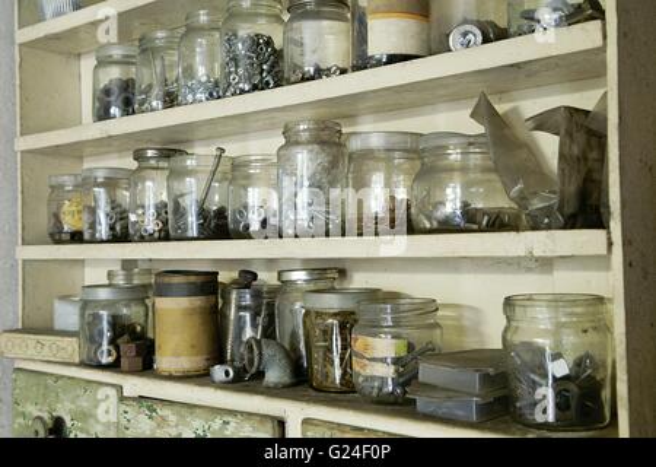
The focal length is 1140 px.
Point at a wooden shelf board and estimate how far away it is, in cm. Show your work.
Location: (349, 92)
Endpoints: (21, 149), (602, 48)
Span in pixels = √((602 − 21)² + (149 − 48)²) = 590 px
True span ≈ 66.5 cm
Depth = focal length × true span ÷ span in pixels = 1140 × 66.5 ÷ 590 = 128.5 cm
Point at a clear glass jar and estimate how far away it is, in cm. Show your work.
Location: (559, 361)
Endpoints: (548, 295), (569, 429)
Span in pixels = √((569 − 548)² + (429 − 295)²) = 136 px
True span ≈ 13.8 cm
Depth = focal length × true span ÷ span in pixels = 1140 × 13.8 ÷ 136 = 115.7 cm
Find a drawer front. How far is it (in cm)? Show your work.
Location: (190, 422)
Endpoints: (120, 416), (283, 429)
Span in pixels = √((283 − 120)² + (429 − 416)²) = 164 px
True span ≈ 19.7 cm
Depth = focal length × true span ÷ span in pixels = 1140 × 19.7 ÷ 164 = 136.9 cm
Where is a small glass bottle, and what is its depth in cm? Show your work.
Location: (200, 59)
Endpoints: (196, 102), (204, 10)
Span in pixels = √((204 − 196)² + (102 − 10)²) = 92 px
True span ≈ 11.9 cm
Depth = focal length × true span ÷ span in pixels = 1140 × 11.9 ÷ 92 = 147.5 cm
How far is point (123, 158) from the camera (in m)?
1.70
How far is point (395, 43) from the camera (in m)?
1.25
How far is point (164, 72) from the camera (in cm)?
153.5
